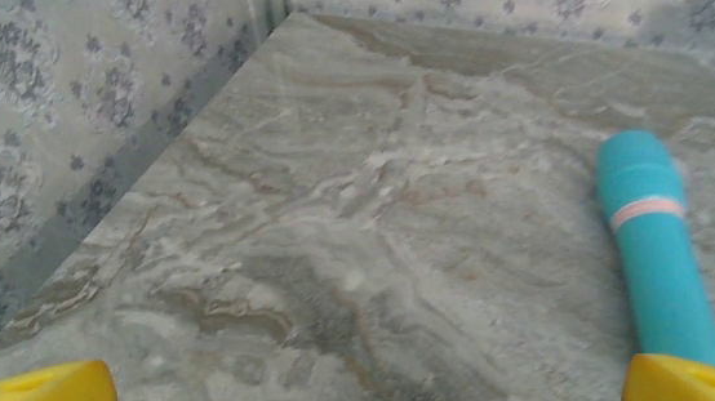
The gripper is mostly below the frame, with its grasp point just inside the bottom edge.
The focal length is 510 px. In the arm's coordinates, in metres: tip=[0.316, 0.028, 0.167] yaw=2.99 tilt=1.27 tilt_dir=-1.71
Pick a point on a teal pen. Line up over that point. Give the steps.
Teal pen: at (656, 248)
Spot straight below the gripper: below the picture
Gap right in the picture ~ 0.146 m
Gap up in the picture ~ 0.129 m
Picture right, in the arm's axes = (cos(yaw), sin(yaw)) = (cos(2.99), sin(2.99)) = (-0.989, 0.151)
Picture up, in the arm's axes = (-sin(yaw), cos(yaw)) = (-0.151, -0.989)
Move = gap right * picture right + gap up * picture up = 0.146 * (-0.989, 0.151) + 0.129 * (-0.151, -0.989) = (-0.164, -0.106) m
New position = tip + move = (0.316, 0.028) + (-0.164, -0.106) = (0.152, -0.078) m
Distance to move = sqrt((-0.164)**2 + (-0.106)**2) = 0.195 m
Lined up before the move (within 0.02 m)? 0.195 >= 0.02, so no
